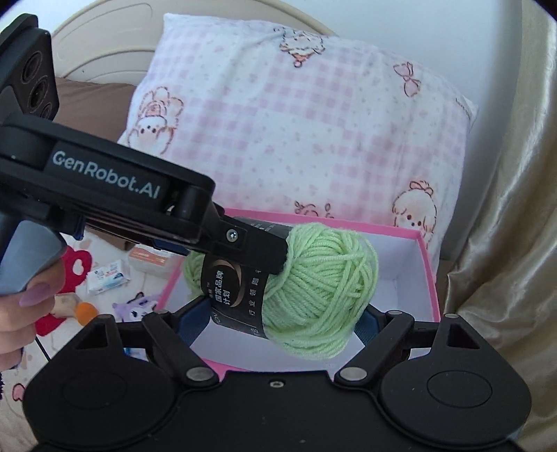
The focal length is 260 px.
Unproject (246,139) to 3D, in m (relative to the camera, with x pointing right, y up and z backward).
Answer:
(-0.048, 0.163, -0.393)

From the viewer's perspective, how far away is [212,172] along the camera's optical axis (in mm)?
403

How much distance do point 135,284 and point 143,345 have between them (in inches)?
14.37

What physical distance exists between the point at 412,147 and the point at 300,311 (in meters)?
0.37

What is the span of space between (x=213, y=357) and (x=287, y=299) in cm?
23.5

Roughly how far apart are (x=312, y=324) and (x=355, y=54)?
43.2 centimetres

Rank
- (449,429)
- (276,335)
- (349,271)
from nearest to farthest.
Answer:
(449,429) < (349,271) < (276,335)

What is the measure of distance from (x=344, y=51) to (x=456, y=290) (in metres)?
0.57

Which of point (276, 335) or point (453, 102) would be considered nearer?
point (276, 335)

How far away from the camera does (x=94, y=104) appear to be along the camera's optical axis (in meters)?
0.45

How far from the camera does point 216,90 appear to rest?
363 mm

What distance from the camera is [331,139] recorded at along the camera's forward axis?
38.1 centimetres

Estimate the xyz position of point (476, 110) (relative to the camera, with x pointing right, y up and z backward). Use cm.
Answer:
(42.9, 28.0, -37.8)

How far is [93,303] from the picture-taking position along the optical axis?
14.18 inches

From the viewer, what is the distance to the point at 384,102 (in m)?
0.35

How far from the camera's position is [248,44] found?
338 millimetres

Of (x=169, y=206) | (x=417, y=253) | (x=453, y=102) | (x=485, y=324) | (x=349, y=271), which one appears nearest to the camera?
(x=169, y=206)

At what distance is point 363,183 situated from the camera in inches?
15.05

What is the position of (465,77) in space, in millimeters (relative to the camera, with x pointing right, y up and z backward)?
(451, 391, -396)

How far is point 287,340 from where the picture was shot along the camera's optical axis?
13.5cm

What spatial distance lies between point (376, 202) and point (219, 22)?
0.43 metres

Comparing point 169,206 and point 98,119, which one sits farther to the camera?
point 98,119

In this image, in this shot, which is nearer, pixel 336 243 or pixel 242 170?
pixel 336 243
